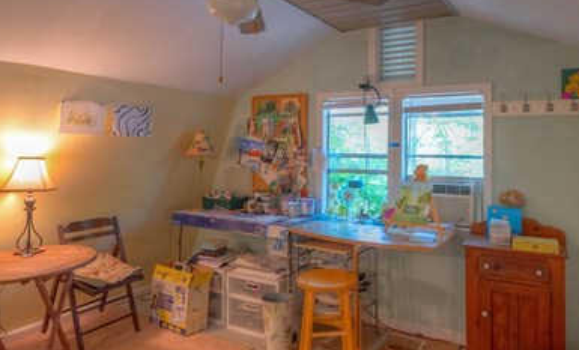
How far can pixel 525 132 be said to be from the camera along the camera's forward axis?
256 cm

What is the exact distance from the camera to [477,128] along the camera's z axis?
2.79 meters

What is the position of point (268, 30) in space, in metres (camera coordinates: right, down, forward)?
(-0.14, -1.08, 3.08)

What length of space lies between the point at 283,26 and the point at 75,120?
1659 mm

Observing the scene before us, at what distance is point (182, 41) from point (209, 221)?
147 cm

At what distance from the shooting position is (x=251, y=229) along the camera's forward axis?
3.20m

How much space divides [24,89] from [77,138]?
1.57 feet

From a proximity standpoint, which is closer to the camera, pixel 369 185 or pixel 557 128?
pixel 557 128

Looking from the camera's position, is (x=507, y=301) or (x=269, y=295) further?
(x=269, y=295)

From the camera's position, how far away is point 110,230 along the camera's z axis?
353 centimetres

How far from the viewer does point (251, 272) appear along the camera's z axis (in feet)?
10.2

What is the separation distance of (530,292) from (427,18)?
2057mm

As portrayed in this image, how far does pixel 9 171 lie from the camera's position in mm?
2911

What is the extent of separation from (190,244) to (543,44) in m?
3.63

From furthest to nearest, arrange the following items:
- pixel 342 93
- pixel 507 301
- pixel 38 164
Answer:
pixel 342 93, pixel 38 164, pixel 507 301

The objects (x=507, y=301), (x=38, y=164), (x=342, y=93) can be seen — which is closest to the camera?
(x=507, y=301)

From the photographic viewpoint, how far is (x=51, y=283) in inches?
134

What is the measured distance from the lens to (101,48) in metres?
2.78

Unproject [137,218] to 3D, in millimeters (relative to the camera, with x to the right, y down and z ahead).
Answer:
(-1350, 405, 3804)

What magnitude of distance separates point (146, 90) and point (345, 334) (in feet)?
8.18

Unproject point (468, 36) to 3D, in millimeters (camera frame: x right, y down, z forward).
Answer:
(1310, -1003, 2787)

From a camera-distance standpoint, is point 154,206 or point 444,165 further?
point 154,206

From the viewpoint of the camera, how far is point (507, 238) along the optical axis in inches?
92.2
